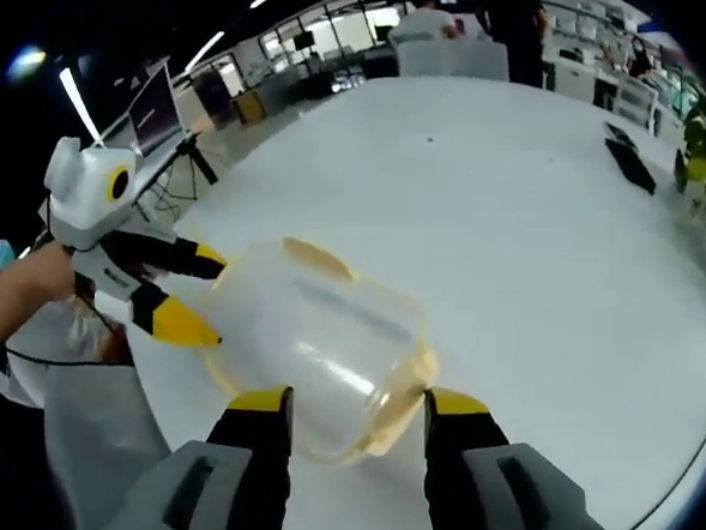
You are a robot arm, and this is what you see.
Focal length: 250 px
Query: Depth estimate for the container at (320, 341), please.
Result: 19.1cm
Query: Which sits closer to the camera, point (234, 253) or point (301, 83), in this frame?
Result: point (234, 253)
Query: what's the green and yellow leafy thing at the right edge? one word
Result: Plant
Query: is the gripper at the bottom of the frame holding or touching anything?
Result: Its jaws are at the near end of a clear plastic container and look to be touching it.
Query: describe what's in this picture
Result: A fisheye view of a white table in an office, with two yellow-and-black-tipped grippers at a clear plastic container with yellowish edges, and people and desks in the background.
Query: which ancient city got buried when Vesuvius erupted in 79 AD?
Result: Pompeii was buried, along with nearby Herculaneum.
